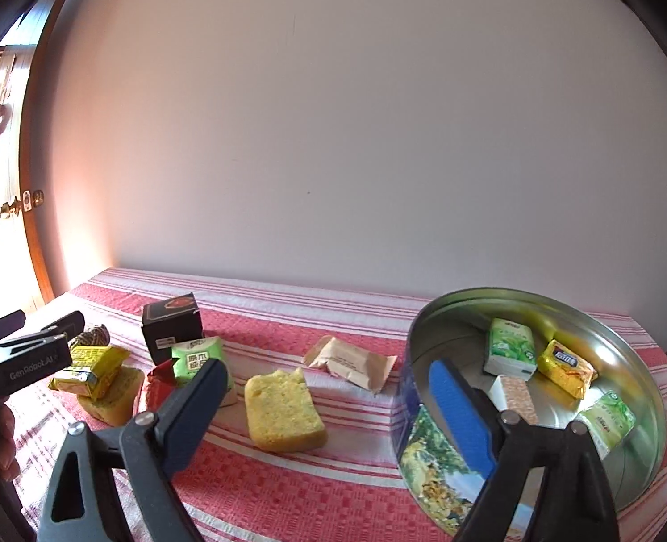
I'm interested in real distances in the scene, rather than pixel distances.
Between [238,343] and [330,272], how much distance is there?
181 millimetres

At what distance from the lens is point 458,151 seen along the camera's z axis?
0.306 m

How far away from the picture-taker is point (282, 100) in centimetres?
32.1

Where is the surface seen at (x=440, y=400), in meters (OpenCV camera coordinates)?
(0.043, 0.051, 0.094)

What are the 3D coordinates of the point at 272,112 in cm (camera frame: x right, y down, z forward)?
(-8.4, -22.3, 33.0)

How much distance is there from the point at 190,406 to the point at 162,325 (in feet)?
0.596

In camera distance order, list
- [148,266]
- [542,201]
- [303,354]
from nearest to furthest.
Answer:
[303,354] → [542,201] → [148,266]

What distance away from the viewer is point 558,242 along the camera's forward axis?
313mm

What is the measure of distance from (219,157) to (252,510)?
0.426m

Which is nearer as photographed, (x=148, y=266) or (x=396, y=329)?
(x=396, y=329)

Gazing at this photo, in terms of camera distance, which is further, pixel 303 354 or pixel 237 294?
pixel 237 294

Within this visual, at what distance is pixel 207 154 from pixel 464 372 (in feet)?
1.472

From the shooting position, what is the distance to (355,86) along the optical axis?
0.298 meters

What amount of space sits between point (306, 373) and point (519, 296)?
244mm

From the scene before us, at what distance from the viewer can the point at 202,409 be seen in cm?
7.7

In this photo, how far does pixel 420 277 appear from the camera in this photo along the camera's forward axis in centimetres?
38.1

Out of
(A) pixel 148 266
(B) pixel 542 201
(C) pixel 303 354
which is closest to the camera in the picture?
(C) pixel 303 354

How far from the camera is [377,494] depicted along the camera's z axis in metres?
0.126

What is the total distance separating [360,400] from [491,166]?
325 mm

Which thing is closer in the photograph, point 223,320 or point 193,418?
point 193,418

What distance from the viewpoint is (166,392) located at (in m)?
0.150

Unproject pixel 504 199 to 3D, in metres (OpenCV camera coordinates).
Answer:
(0.235, -0.101, 0.314)

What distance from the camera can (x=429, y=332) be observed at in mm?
246
